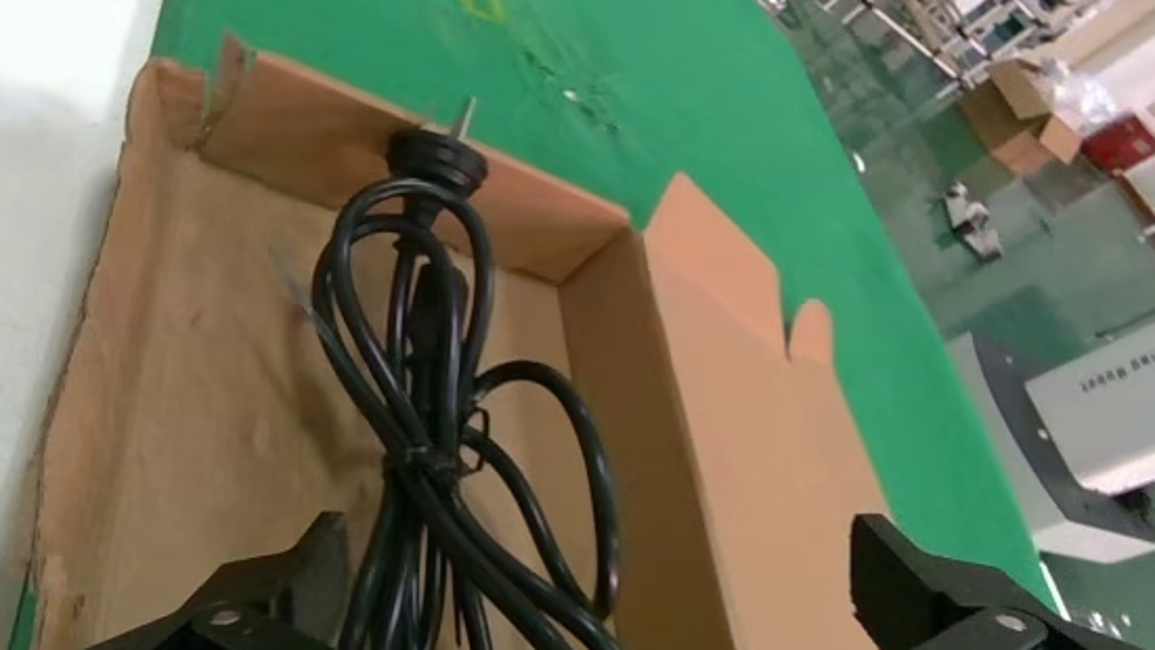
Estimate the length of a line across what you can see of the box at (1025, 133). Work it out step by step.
True span: about 59.7 cm
Endpoints: (986, 82), (1047, 162)
Span in the image = sqrt((1047 - 986)^2 + (162 - 82)^2) = 101 px
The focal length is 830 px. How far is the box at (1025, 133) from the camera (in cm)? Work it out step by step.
Distance = focal length * true span / span in the image = 830 * 59.7 / 101 = 490.6 cm
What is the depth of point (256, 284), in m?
0.28
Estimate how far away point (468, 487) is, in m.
0.29
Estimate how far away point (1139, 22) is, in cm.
547.8
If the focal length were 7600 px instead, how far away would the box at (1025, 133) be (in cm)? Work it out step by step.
Distance = focal length * true span / span in the image = 7600 * 59.7 / 101 = 4492.3 cm
